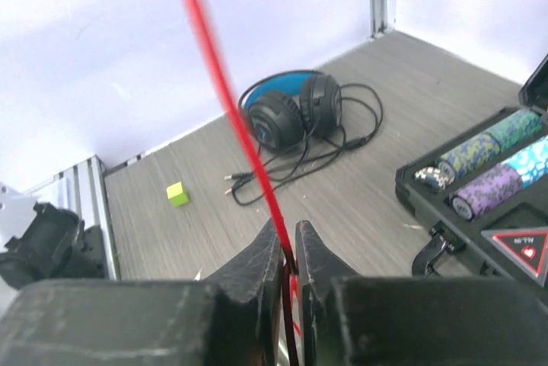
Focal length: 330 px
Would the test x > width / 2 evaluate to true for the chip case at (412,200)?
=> Yes.
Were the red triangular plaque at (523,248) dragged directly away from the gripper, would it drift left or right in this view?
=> Right.
